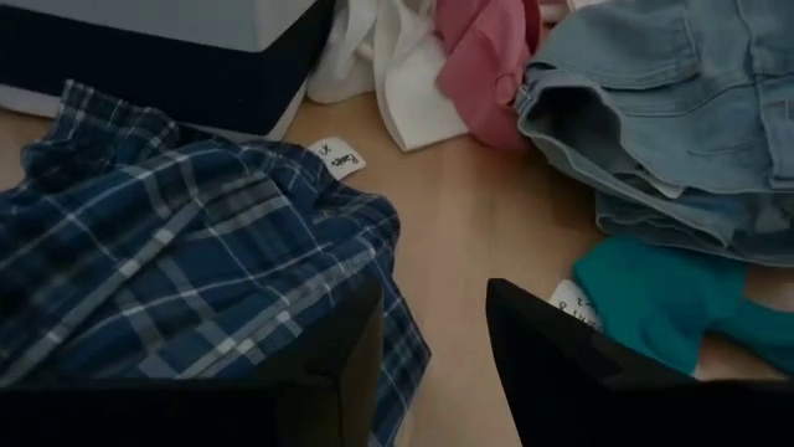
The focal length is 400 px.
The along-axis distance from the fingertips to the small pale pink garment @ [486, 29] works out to 240 millimeters.
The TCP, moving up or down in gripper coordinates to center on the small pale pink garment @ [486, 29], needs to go 93 millimeters up.
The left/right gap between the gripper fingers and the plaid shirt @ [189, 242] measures 94 millimeters left.
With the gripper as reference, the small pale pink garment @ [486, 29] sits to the right.
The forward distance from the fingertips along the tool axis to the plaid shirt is 50 millimeters.
